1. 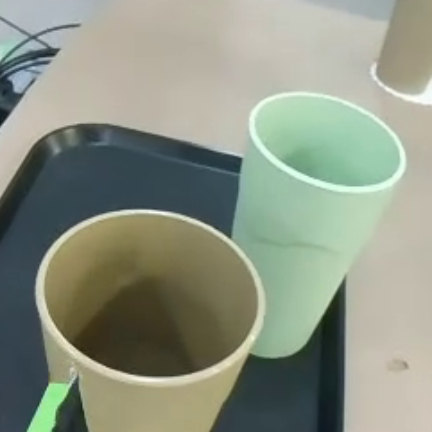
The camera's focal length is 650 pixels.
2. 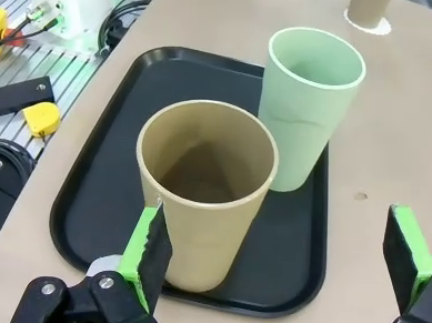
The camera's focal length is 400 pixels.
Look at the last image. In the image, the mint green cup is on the right.
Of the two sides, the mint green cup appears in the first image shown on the right.
